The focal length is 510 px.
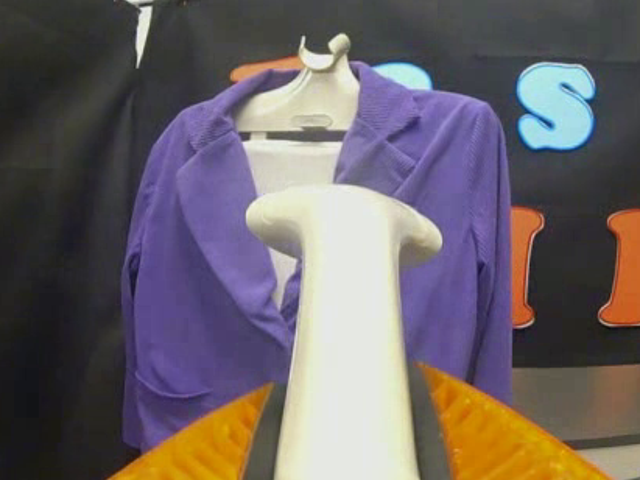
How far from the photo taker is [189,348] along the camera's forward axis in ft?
1.847

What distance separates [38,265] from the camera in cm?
107.3

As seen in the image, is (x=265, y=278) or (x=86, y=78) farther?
(x=86, y=78)

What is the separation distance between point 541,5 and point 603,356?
1.042 meters

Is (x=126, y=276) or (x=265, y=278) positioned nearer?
(x=265, y=278)

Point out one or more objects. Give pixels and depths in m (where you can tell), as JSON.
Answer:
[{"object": "white hanger", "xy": [310, 94]}, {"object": "purple jacket", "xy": [192, 281], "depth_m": 0.567}, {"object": "garment steamer", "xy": [343, 343], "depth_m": 0.124}]

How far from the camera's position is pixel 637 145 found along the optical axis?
1.037m

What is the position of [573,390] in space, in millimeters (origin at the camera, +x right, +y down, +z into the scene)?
(356, 260, 642)

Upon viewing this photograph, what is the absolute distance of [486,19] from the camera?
1.157 metres

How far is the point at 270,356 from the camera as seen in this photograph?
0.523m

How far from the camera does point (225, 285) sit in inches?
20.81

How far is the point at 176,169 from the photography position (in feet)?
1.991

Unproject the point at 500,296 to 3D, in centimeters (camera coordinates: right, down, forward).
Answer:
(19.1, 7.4, 51.9)

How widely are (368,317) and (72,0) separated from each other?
1.443m

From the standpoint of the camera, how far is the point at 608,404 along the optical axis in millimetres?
571

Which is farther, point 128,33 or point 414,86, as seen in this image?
point 128,33

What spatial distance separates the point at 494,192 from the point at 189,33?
125.4cm

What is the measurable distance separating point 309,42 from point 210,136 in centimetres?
86.3
